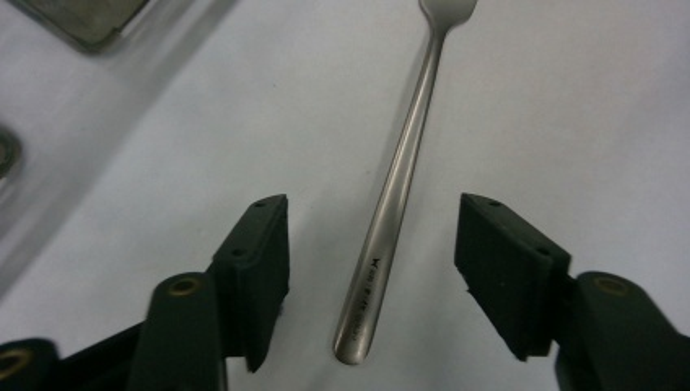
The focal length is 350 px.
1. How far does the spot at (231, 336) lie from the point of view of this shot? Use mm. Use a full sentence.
The distance between the camera and the spot at (231, 336) comes out to 68 mm.
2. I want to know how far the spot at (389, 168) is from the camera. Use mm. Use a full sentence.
The spot at (389, 168) has a depth from the camera of 132 mm.
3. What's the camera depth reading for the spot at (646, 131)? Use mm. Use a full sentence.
The distance from the camera to the spot at (646, 131) is 141 mm.
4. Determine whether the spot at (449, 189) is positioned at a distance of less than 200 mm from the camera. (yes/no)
yes
